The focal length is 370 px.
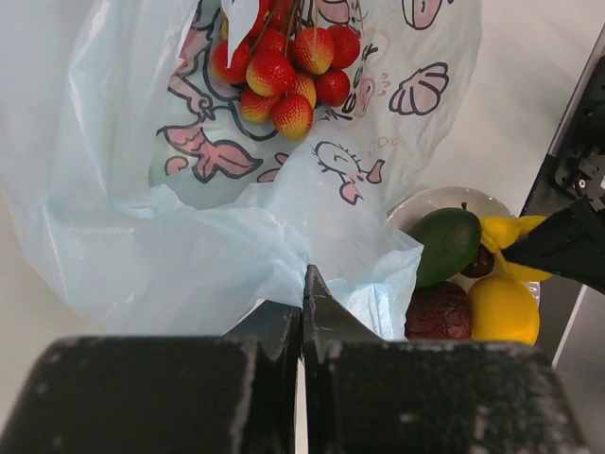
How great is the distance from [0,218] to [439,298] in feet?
1.298

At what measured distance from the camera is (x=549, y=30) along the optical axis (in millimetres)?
467

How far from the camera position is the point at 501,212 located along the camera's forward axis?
395 mm

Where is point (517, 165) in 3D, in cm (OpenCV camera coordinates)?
(25.9, -7.8, 44.8)

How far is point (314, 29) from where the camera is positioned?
1.054ft

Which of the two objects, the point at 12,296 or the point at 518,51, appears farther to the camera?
the point at 518,51

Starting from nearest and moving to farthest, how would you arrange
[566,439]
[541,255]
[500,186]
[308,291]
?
1. [566,439]
2. [308,291]
3. [541,255]
4. [500,186]

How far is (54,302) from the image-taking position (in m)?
0.319

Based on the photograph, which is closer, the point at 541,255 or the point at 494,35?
the point at 541,255

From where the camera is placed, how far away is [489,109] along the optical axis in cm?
44.0

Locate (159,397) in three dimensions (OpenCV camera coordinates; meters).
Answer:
(-0.013, 0.014, 0.031)

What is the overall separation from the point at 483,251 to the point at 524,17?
1.037ft

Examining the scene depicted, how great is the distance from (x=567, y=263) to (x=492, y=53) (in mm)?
286

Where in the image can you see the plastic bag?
(124, 246)

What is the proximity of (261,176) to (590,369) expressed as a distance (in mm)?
478

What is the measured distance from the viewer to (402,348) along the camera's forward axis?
3.4 cm

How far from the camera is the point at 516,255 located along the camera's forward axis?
1.069 feet

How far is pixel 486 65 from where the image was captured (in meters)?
0.440
